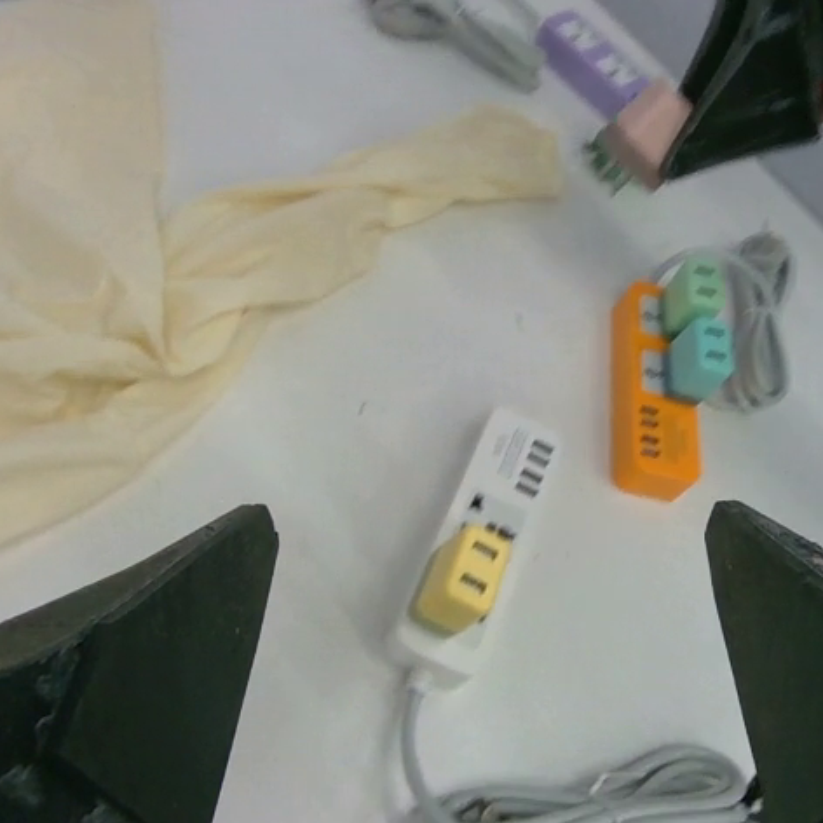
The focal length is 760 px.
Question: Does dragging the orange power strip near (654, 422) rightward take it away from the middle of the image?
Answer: Yes.

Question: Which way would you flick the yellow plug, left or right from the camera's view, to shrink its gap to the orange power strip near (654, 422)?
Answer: Right.

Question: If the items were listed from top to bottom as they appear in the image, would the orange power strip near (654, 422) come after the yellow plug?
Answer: No.

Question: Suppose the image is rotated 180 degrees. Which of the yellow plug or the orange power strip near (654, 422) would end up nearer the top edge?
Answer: The yellow plug.

